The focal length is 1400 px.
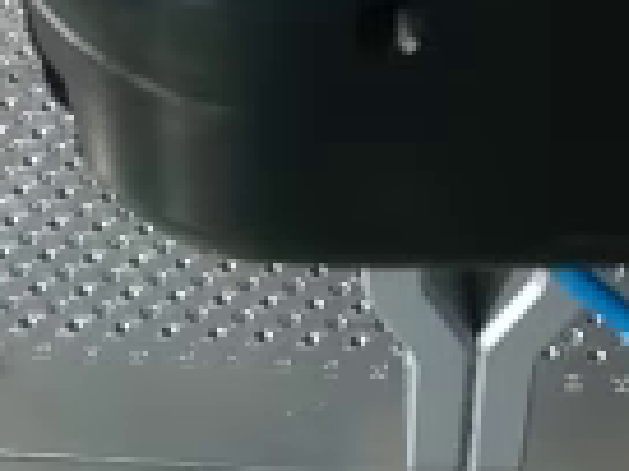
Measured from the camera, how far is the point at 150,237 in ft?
2.072

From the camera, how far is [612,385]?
0.569 meters

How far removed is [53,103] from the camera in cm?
69.8

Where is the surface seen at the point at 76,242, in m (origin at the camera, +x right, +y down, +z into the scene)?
(-0.106, 0.003, 0.630)

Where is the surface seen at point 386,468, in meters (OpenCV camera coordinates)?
(0.028, 0.090, 0.538)

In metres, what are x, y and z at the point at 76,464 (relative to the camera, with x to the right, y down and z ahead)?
(-0.092, 0.089, 0.541)

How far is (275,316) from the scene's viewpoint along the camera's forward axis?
59.6 centimetres

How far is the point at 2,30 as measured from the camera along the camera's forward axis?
0.740 meters

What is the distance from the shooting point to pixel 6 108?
696 mm

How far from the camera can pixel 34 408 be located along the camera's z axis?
1.841 ft

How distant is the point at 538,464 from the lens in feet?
1.770

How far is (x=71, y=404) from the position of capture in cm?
56.2
